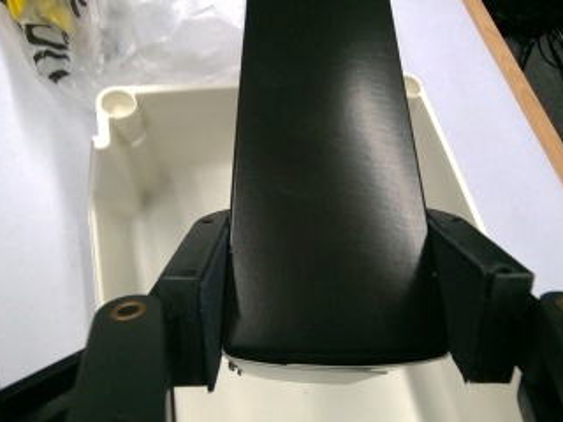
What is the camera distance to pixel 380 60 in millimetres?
122

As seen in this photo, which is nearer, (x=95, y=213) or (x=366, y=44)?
(x=366, y=44)

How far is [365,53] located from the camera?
12.4 cm

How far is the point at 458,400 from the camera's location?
0.805 ft

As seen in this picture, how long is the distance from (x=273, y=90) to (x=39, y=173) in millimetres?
210

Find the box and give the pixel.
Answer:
[326, 176]

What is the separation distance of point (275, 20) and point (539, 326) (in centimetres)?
11.9

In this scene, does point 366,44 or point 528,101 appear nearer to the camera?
point 366,44

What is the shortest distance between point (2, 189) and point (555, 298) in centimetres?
28.9

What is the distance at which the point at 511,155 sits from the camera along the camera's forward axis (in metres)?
0.352

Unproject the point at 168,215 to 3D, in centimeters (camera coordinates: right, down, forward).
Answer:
(-7.6, 0.3, 26.0)

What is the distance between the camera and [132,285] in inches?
9.31

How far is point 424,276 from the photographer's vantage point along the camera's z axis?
3.44 inches

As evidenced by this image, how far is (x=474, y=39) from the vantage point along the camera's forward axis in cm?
40.1

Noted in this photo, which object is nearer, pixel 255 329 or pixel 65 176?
pixel 255 329

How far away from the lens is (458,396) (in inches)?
9.66

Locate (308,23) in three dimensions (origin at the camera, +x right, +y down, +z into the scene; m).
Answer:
(0.010, -0.065, 0.131)

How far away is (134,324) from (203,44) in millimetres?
272
